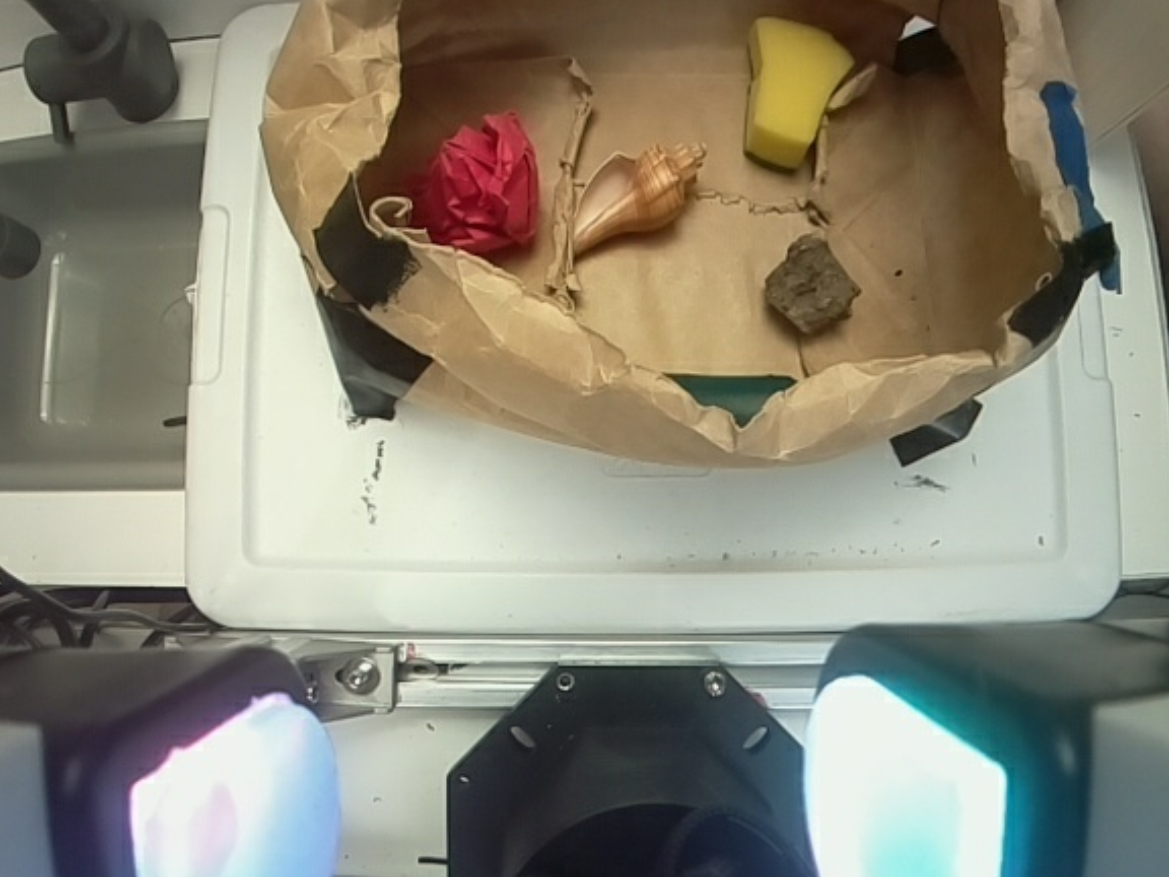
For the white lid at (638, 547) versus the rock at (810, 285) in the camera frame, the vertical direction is down.
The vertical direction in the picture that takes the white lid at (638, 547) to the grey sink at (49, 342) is up.
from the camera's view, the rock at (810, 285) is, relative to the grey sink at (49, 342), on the right.
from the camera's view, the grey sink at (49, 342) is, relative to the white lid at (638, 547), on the left.
